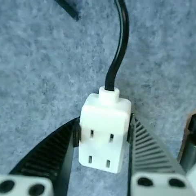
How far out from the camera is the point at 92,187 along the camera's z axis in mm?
164

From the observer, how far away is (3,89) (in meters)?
0.122

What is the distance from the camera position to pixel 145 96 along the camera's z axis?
4.96 inches

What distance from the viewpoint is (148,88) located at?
4.87 inches

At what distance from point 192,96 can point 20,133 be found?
125mm

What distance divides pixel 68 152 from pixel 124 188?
9.0 cm

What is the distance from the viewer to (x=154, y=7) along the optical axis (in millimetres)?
104

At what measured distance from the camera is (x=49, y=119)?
133 mm

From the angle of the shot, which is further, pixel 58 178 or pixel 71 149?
pixel 71 149

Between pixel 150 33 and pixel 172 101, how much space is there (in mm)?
48

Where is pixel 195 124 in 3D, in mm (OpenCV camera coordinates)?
(73, 20, 139)

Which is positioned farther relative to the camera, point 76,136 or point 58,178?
point 76,136

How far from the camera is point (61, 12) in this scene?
10.4 cm

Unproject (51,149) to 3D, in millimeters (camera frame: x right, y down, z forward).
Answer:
(-25, 28, 97)

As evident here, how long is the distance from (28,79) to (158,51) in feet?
0.274

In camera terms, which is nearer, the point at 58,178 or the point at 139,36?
the point at 58,178

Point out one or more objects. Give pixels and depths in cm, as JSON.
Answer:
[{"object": "white outlet socket", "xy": [103, 139], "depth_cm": 12.7}]

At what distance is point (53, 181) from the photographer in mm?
80
